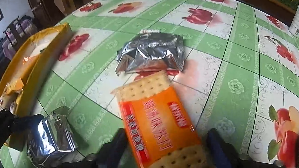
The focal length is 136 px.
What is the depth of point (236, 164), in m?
0.07
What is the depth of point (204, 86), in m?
0.15
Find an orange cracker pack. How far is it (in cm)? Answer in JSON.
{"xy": [170, 136], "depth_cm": 10.3}
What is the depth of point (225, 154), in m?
0.08
